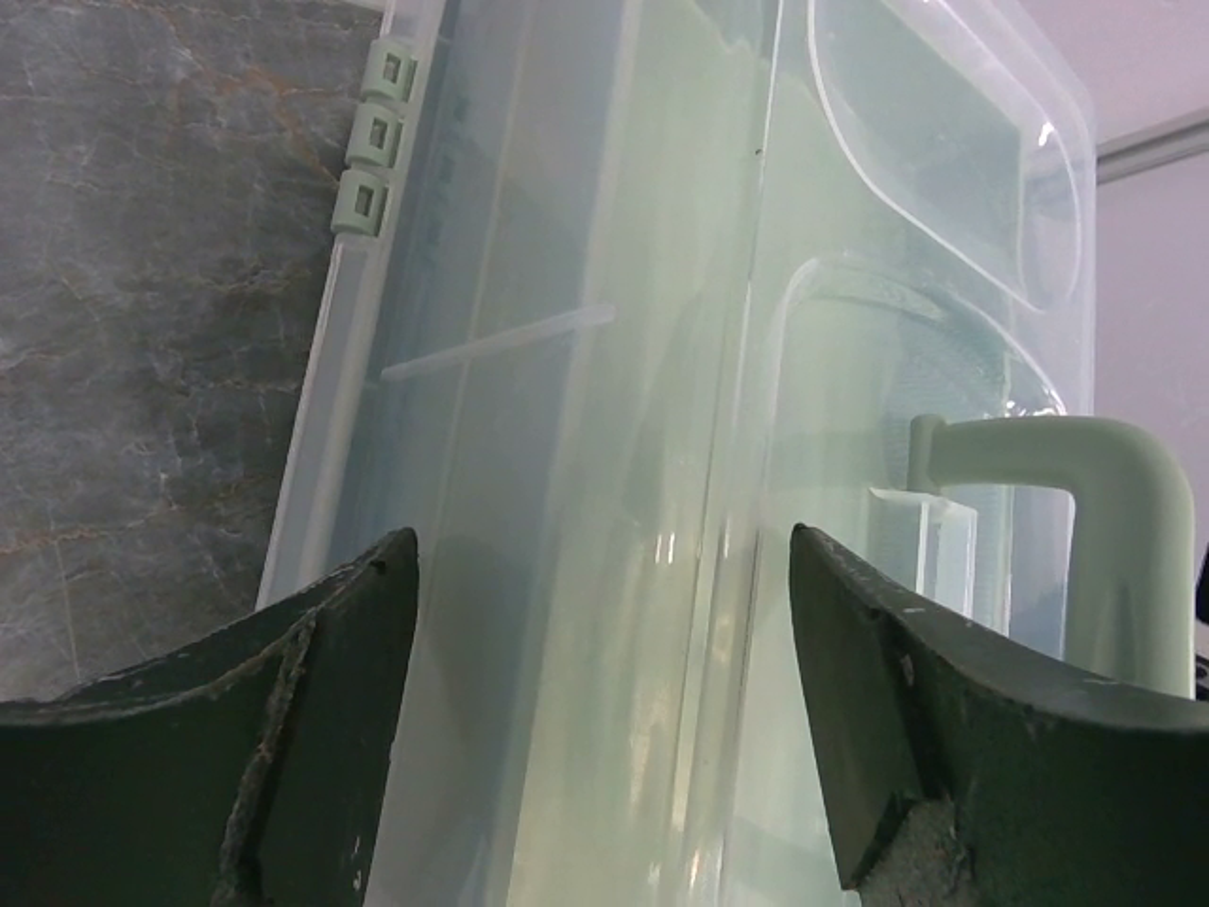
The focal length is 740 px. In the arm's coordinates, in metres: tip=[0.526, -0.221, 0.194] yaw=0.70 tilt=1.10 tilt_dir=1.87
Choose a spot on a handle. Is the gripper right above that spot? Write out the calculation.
Handle: at (1130, 547)
Going straight down, the gripper lands at: (605, 553)
Error right in the picture ≈ 0.090 m
Error up in the picture ≈ 0.000 m
Picture right, in the arm's axes = (cos(yaw), sin(yaw)) = (cos(0.70), sin(0.70)) = (0.765, 0.644)
Picture up, in the arm's axes = (-sin(yaw), cos(yaw)) = (-0.644, 0.765)
Move = error right · picture right + error up · picture up = 0.090 · (0.765, 0.644) + 0.000 · (-0.644, 0.765) = (0.069, 0.058) m
Target = tip + move = (0.526, -0.221) + (0.069, 0.058) = (0.595, -0.163) m
Distance to move = √(0.069² + 0.058²) = 0.090 m
Lined up (within 0.02 m)? 0.090 ≥ 0.02, so no
